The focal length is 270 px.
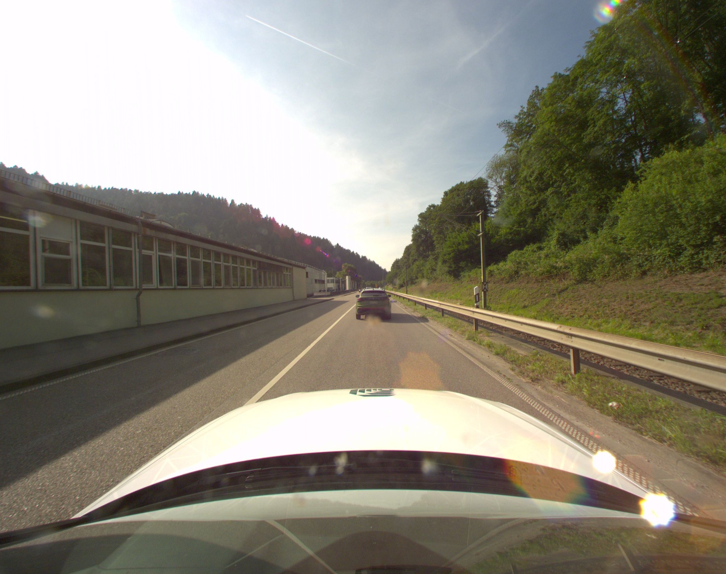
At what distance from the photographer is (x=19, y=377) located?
4342 millimetres

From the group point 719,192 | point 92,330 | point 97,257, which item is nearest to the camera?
point 92,330

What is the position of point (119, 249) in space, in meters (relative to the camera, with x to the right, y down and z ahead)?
(-9.33, -1.33, 10.18)

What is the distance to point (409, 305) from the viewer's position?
20.9 metres

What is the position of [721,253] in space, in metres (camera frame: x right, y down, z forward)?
(14.59, -1.31, 11.22)

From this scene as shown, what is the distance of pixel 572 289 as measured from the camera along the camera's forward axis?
18.1 m

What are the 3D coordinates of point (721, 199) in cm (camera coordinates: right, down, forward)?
(1414, -340, 1088)

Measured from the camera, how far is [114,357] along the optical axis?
5.87 m

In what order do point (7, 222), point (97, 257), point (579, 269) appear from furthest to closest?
point (579, 269) > point (97, 257) > point (7, 222)

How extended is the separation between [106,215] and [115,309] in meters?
3.22

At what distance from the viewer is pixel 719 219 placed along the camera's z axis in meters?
11.6

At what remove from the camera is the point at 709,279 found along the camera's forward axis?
11.2 m

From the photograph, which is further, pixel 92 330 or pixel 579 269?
pixel 579 269

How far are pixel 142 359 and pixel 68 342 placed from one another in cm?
330

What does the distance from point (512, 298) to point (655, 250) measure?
10.4 meters

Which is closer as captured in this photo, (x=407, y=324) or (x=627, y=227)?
(x=407, y=324)

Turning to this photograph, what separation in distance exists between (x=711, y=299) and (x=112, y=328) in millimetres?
21281

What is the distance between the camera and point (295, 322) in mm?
12077

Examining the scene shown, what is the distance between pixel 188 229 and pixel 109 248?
4946 millimetres

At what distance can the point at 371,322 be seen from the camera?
1216 cm

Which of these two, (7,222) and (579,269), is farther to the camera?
(579,269)

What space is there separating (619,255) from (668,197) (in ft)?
14.0

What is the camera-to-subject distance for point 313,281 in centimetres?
7212
